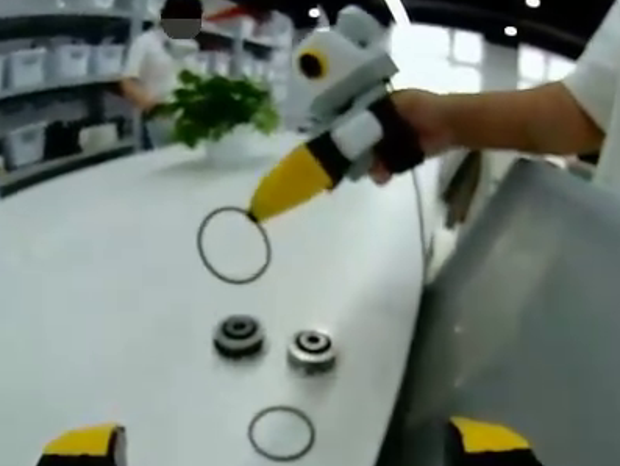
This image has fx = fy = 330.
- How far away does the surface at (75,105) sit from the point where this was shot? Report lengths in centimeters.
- Roughly 210.5 cm.
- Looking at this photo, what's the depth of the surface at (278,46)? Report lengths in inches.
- Close to 159.5 in.
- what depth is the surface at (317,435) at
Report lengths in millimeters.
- The camera is 191 mm from the surface at (317,435).
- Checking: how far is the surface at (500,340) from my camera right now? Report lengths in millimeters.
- Roughly 209 mm.
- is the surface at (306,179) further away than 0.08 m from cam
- yes
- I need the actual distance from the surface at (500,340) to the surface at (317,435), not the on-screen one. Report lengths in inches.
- Around 5.9 in, point to point.
